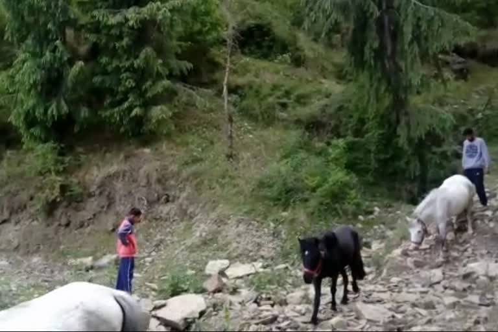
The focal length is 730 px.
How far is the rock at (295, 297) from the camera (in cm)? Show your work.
Opposite edges: (286, 297), (306, 297)
Real size ~ 25.5 cm
Size in pixels = 306 - 286 = 20 px
Distance = focal length * real size / size in pixels = 730 * 25.5 / 20 = 930.8 cm
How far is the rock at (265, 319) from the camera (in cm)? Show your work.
Opposite edges: (254, 323), (278, 315)
Real size ~ 27.9 cm
Size in pixels = sqrt((278 - 254)**2 + (323 - 315)**2) = 25 px
Distance = focal length * real size / size in pixels = 730 * 27.9 / 25 = 814.7 cm
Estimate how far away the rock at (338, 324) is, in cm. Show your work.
Opposite edges: (329, 323), (347, 323)
Real size ~ 19.2 cm
Size in pixels = 347 - 329 = 18 px
Distance = focal length * real size / size in pixels = 730 * 19.2 / 18 = 778.7 cm
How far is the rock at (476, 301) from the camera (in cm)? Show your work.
Opposite edges: (463, 300), (492, 302)
Real size ~ 35.5 cm
Size in pixels = sqrt((492 - 463)**2 + (302 - 300)**2) = 29 px
Distance = focal length * real size / size in pixels = 730 * 35.5 / 29 = 893.6 cm
